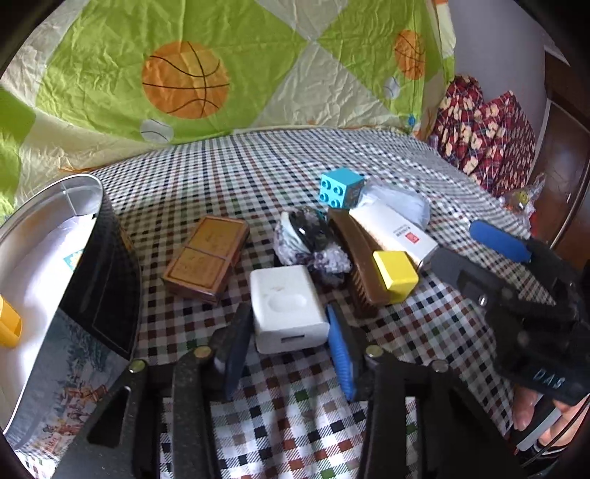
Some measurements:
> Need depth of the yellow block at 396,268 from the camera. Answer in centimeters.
Close to 13.7 centimeters.
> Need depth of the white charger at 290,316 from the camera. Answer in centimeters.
Close to 10.7 centimeters.
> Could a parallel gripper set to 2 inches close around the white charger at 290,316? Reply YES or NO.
YES
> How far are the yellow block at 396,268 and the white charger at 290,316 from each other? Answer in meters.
Close to 0.080 meters.
